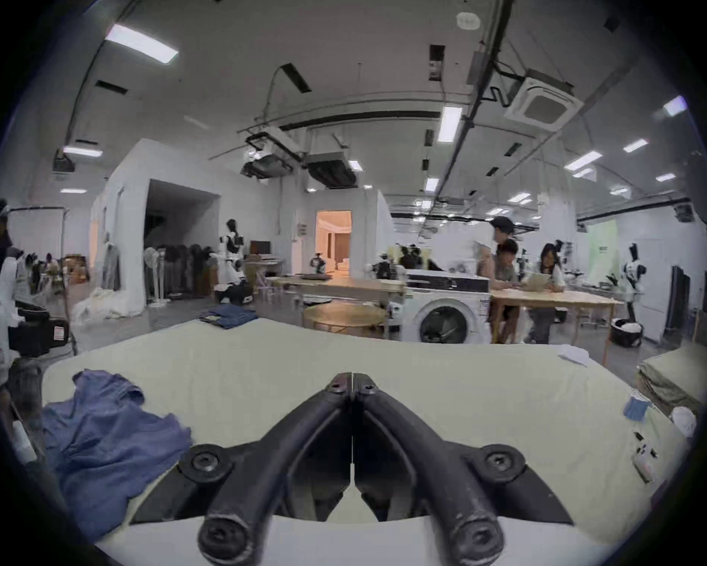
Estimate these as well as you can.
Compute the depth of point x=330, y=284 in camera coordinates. 1.57 m
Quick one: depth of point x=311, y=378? 0.57 m
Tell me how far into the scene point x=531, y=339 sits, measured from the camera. 1.71 m
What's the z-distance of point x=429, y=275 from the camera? 1.30 m
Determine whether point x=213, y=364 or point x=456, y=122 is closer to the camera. point x=213, y=364
